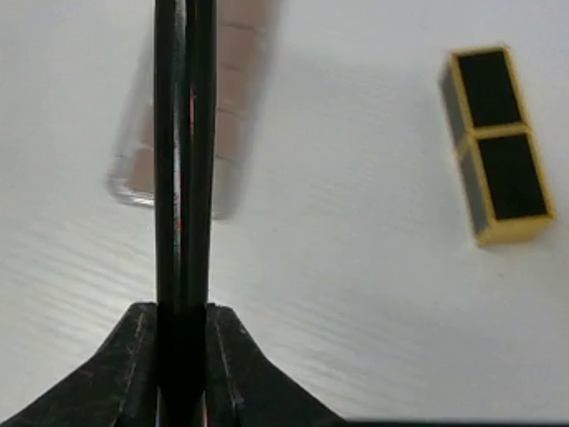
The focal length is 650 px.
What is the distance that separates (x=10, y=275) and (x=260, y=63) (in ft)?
0.465

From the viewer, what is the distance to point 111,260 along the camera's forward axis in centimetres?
26.2

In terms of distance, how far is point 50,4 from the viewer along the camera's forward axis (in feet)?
1.005

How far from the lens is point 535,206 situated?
246 mm

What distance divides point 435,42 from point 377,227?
0.291ft

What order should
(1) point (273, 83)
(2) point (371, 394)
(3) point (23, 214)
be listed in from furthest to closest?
(1) point (273, 83) → (3) point (23, 214) → (2) point (371, 394)

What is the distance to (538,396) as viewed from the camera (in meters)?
0.244

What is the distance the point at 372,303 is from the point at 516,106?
91mm

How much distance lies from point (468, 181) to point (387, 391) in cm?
8.6

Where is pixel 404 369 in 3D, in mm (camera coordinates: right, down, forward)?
(43, 57, 247)

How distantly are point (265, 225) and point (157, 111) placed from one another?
0.422ft

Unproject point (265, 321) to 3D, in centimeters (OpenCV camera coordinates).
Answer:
(-0.8, 4.2, 25.3)

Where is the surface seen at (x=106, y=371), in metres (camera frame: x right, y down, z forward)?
(-0.027, 0.024, 0.098)

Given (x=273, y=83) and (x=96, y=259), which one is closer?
(x=96, y=259)

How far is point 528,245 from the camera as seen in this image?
0.263 m

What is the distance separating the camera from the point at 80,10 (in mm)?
305

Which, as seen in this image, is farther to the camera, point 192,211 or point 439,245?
point 439,245

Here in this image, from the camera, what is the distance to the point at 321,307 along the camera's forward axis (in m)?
0.255

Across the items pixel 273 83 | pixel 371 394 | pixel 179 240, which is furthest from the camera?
pixel 273 83

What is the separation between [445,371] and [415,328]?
18 millimetres

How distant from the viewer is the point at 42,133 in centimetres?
28.2

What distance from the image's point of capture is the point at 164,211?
139 mm

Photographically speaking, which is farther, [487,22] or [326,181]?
[487,22]
